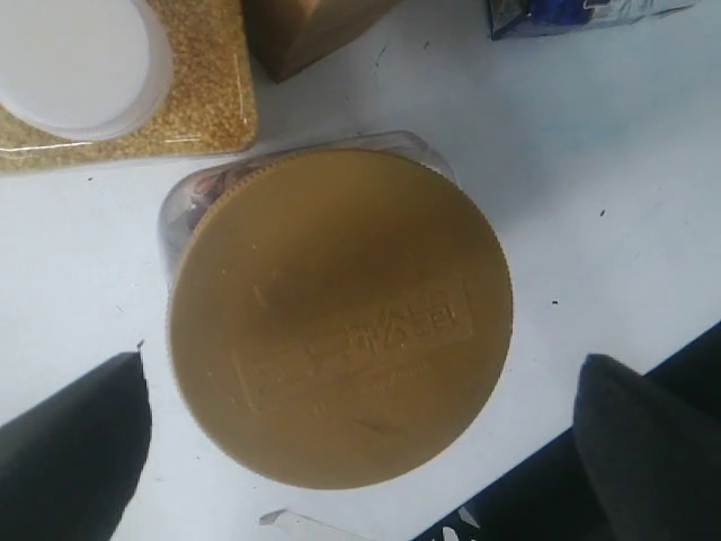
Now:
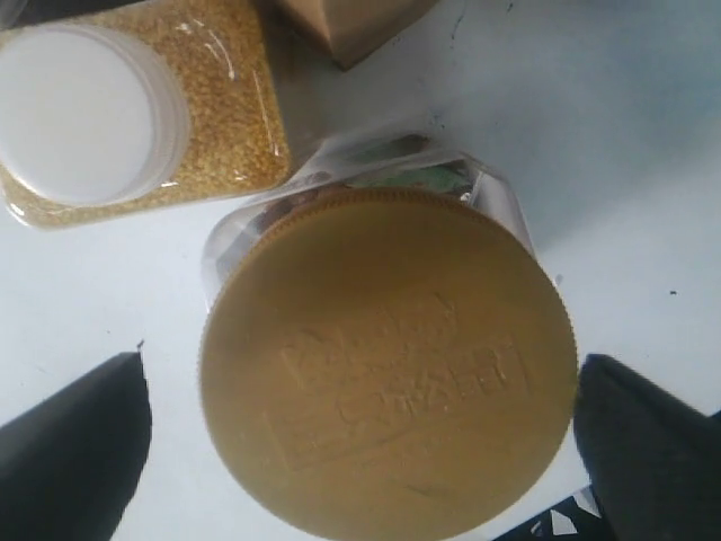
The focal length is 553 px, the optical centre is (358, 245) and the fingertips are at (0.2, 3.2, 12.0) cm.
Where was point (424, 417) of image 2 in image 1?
[383, 354]
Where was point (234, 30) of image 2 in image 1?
[217, 0]
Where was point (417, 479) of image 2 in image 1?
[373, 416]
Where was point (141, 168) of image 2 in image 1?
[135, 97]
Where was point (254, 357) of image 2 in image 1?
[226, 295]
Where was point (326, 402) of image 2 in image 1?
[295, 340]
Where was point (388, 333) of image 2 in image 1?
[355, 273]
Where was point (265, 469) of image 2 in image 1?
[229, 409]
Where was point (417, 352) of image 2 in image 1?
[380, 291]
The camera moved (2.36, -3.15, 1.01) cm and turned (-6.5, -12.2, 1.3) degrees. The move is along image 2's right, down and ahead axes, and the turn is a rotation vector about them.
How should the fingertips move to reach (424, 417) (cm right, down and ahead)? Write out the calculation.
In image 1: (383, 354)
Lens distortion: small
Corrected for the turn = (383, 354) rotated by (6.5, 12.2, -1.3) degrees = (505, 290)
Parallax in y = 290 − 417 = -127 px
Pixels from centre = 290 − 245 = 45 px
Depth = (focal length × move down − pixels from centre × move ahead) / parallax = (553 × (-3.15) − 45 × 1.01) / (-127) = (-1741.95 − 45.45) / (-127) = -1787.4 / (-127) = 14.1 cm
Right of the camera = (x − centre x) × depth / focal length = (424 − 358) × 14.1 / 553 = 1.7 cm
Down from the camera = (y − centre y) × depth / focal length = (417 − 245) × 14.1 / 553 = 4.4 cm
Offset = (right, down, depth) − fingertips = (1.7, 4.4, 14.1) − (0.2, 3.2, 12.0) = (1.5, 1.2, 2.1) cm
Is that point where the fingertips would close? no
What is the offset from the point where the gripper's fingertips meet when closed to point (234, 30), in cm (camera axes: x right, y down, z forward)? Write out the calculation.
In image 1: (217, 0)
Lens distortion: small
Corrected for the turn = (217, 0) rotated by (6.5, 12.2, -1.3) degrees = (327, -68)
Parallax in y = -68 − 30 = -98 px
Pixels from centre = -68 − 245 = -313 px
Depth = (focal length × move down − pixels from centre × move ahead) / parallax = (553 × (-3.15) − (-313) × 1.01) / (-98) = (-1741.95 − (-316.13)) / (-98) = -1425.82 / (-98) = 14.5 cm
Right of the camera = (x − centre x) × depth / focal length = (234 − 358) × 14.5 / 553 = -3.3 cm
Down from the camera = (y − centre y) × depth / focal length = (30 − 245) × 14.5 / 553 = -5.6 cm
Offset = (right, down, depth) − fingertips = (-3.3, -5.6, 14.5) − (0.2, 3.2, 12.0) = (-3.5, -8.8, 2.5) cm
Is that point where the fingertips would close? no
